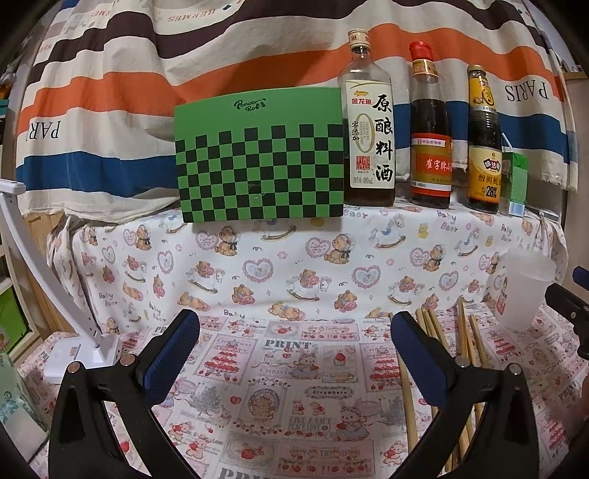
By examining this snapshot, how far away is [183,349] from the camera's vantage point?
0.280ft

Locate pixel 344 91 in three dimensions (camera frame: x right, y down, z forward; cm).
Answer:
(6.3, -19.2, 22.9)

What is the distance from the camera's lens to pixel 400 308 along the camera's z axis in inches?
11.20

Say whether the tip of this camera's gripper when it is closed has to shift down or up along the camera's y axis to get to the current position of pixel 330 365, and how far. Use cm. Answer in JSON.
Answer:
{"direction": "down", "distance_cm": 9.2}

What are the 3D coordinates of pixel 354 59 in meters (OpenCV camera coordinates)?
(0.081, -0.245, 0.214)

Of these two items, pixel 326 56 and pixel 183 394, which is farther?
pixel 326 56

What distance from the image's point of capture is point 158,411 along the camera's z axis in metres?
0.142

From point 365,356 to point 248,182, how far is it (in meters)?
0.223

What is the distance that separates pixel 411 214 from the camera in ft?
0.793

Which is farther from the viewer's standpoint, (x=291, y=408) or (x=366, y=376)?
(x=366, y=376)

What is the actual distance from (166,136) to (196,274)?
0.674 feet

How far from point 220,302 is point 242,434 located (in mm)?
183

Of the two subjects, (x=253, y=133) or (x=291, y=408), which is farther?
(x=253, y=133)

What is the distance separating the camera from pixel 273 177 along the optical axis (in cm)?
21.2

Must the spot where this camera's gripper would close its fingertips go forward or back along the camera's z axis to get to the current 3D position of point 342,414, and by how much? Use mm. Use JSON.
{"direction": "forward", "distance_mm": 23}

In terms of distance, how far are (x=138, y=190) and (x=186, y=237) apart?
13.0 cm

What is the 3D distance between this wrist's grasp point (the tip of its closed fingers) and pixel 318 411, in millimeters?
116

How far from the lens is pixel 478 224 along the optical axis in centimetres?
23.6

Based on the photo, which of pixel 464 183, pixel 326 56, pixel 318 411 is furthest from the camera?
pixel 464 183

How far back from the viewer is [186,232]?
25.6cm

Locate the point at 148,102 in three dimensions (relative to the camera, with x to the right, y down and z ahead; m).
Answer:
(-0.206, -0.203, 0.223)

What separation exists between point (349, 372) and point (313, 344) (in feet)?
0.196

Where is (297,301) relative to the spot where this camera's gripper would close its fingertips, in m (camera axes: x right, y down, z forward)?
(0.006, 0.037, 0.155)

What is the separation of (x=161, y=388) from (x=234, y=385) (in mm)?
153

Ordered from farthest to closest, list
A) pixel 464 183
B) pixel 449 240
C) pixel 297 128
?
1. pixel 464 183
2. pixel 449 240
3. pixel 297 128

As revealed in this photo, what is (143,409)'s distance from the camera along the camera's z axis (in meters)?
0.043

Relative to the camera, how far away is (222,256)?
0.269 metres
